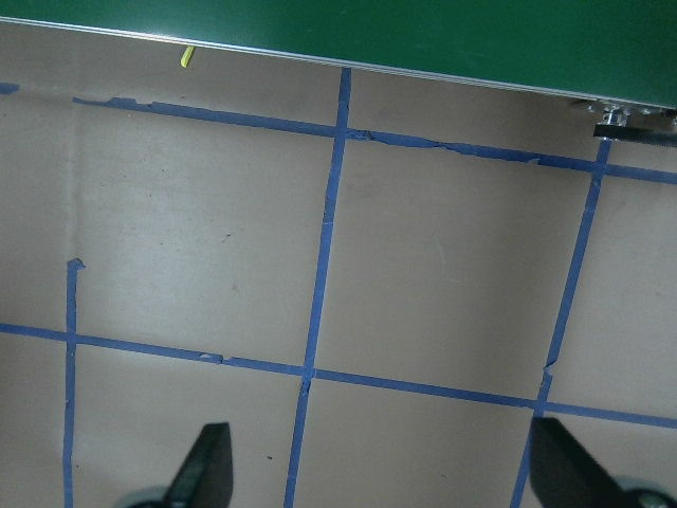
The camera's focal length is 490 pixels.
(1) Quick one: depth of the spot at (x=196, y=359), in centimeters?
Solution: The camera sees the spot at (x=196, y=359) at a depth of 50.0 centimeters.
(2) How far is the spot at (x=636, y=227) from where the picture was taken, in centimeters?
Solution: The depth of the spot at (x=636, y=227) is 45.6 centimeters.
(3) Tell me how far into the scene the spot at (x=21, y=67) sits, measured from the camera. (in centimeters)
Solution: The camera is separated from the spot at (x=21, y=67) by 44.6 centimeters.
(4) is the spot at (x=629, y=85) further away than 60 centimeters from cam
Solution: no
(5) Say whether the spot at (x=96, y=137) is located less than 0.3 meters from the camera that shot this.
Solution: no
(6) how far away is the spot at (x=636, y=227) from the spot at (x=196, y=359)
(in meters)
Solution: The actual distance between the spot at (x=196, y=359) and the spot at (x=636, y=227) is close to 0.447 meters.
